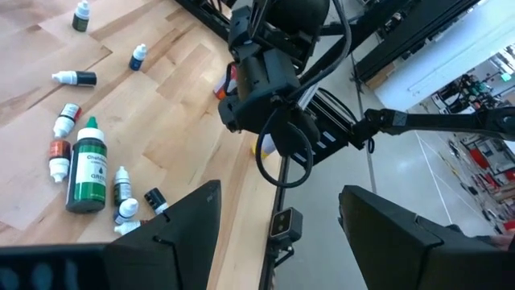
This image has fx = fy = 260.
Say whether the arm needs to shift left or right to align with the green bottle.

left

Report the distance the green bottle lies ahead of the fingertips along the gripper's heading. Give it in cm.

15.5

